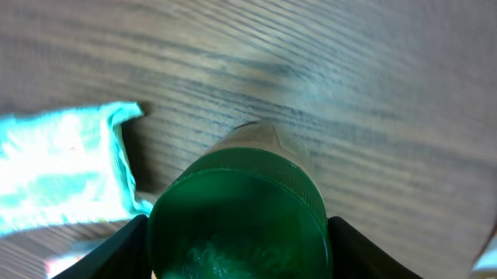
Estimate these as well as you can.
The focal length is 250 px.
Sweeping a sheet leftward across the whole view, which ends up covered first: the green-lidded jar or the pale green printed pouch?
the green-lidded jar
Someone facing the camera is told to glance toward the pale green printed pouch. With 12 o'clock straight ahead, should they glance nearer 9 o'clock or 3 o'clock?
3 o'clock
